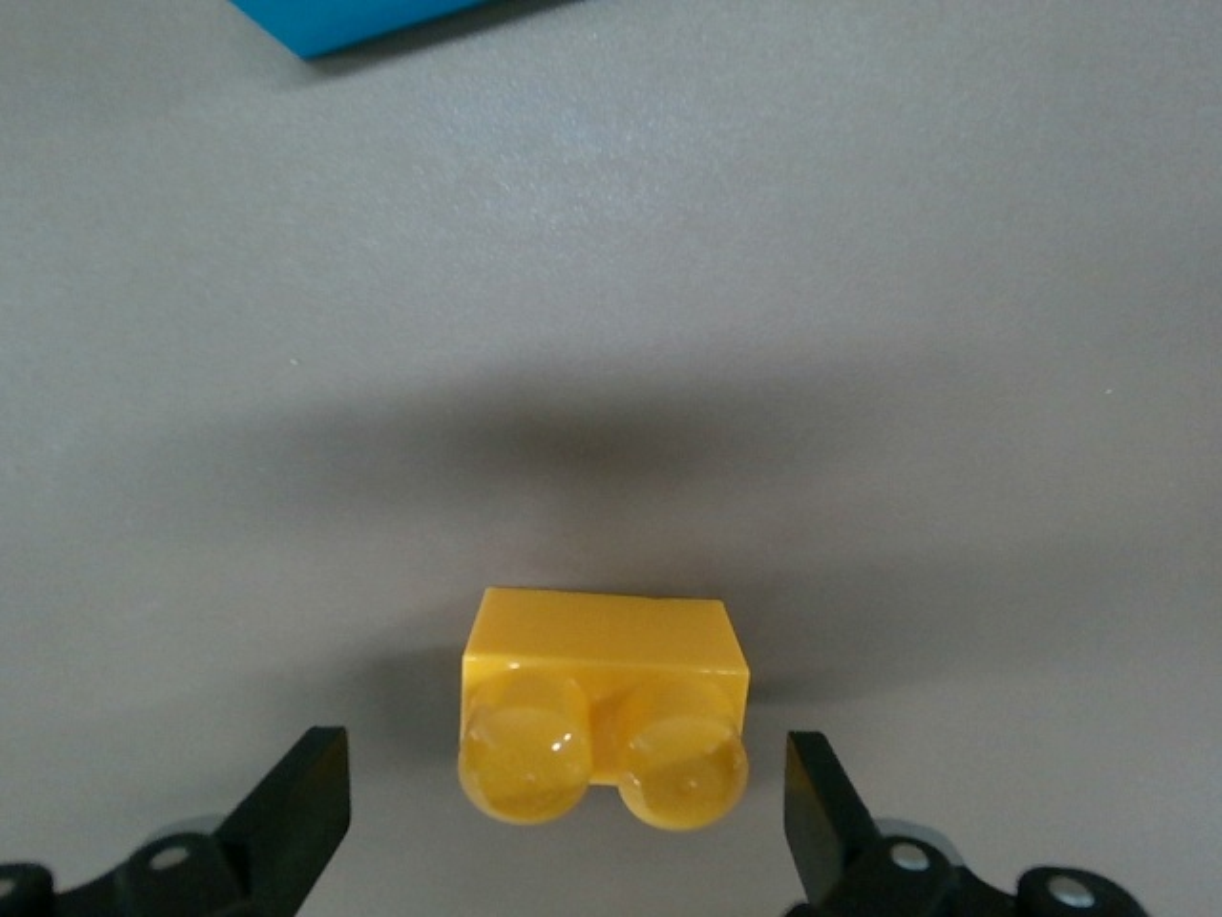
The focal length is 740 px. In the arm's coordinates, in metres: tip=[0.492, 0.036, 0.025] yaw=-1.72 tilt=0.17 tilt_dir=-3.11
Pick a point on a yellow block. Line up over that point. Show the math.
Yellow block: pixel (602, 703)
Where the gripper would land: (570, 746)
Offset right in the picture ≈ 0.008 m
Offset up in the picture ≈ 0.009 m
Picture right, in the arm's axes = (cos(yaw), sin(yaw)) = (cos(-1.72), sin(-1.72)) = (-0.149, -0.989)
Picture up, in the arm's axes = (-sin(yaw), cos(yaw)) = (0.989, -0.149)
Move = offset right · picture right + offset up · picture up = 0.008 · (-0.149, -0.989) + 0.009 · (0.989, -0.149) = (0.008, -0.009) m
New position = tip + move = (0.492, 0.036) + (0.008, -0.009) = (0.500, 0.027) m
Length of the move = √(0.008² + (-0.009)²) = 0.012 m
Lined up already (within 0.02 m)? 0.012 < 0.02, so yes
